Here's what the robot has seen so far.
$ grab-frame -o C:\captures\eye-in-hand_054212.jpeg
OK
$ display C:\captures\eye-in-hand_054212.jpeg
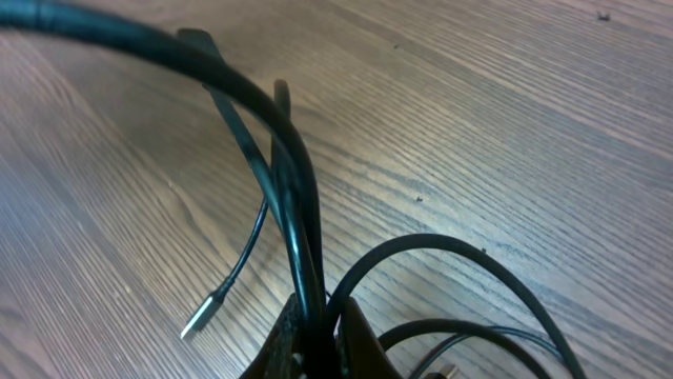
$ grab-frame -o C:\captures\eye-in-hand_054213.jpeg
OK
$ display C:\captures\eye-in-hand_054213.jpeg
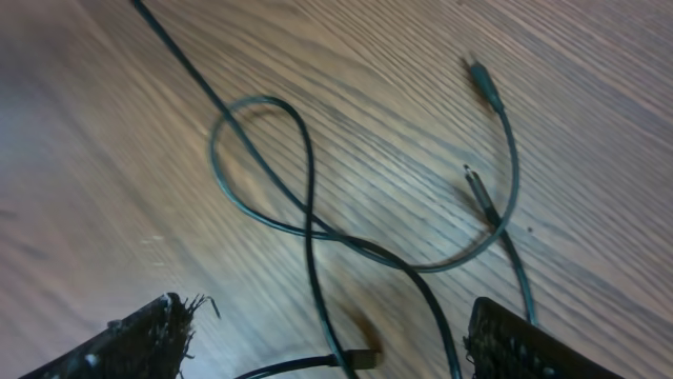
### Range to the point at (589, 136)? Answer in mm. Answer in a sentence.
It's roughly 224 mm from the lens.

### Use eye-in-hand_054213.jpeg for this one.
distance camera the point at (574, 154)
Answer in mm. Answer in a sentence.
The camera is 224 mm from the point at (574, 154).

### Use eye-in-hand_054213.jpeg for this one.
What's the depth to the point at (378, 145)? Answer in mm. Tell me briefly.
245 mm from the camera.

